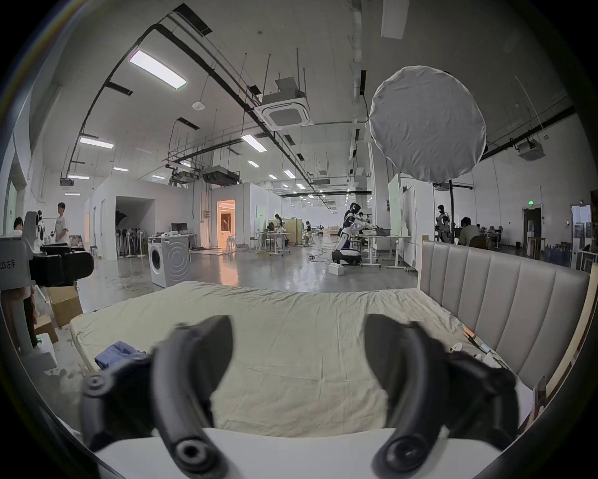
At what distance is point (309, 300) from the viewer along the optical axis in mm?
1058

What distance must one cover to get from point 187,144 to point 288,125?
593.9 cm

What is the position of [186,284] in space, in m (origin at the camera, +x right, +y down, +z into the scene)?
(-0.969, 0.386, 1.293)

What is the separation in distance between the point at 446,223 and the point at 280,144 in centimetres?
591.9

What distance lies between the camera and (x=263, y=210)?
8.101 meters

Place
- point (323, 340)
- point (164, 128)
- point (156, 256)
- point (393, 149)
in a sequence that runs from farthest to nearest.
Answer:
1. point (164, 128)
2. point (156, 256)
3. point (393, 149)
4. point (323, 340)

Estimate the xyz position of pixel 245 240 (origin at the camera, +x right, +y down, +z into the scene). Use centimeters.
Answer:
(-233.9, 5.5, 742.3)

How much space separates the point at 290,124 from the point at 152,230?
644.9cm

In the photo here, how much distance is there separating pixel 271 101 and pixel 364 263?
417.4 cm

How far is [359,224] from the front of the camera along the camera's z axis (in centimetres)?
433.0

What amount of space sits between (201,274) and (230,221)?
4.749m

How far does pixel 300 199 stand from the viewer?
7.881 meters

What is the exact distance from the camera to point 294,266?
4.333 meters

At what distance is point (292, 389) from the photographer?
38.5cm

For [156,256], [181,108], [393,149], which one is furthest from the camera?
[181,108]

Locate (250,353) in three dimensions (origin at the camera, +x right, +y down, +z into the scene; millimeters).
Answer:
(-179, 415, 544)

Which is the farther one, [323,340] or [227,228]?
[227,228]

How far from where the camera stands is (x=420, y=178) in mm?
1083

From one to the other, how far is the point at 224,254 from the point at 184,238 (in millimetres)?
3533

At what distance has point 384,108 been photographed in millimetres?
875

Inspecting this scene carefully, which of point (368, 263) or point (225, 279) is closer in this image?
point (225, 279)

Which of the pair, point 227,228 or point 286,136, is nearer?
point 286,136

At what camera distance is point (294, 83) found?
3.812 metres
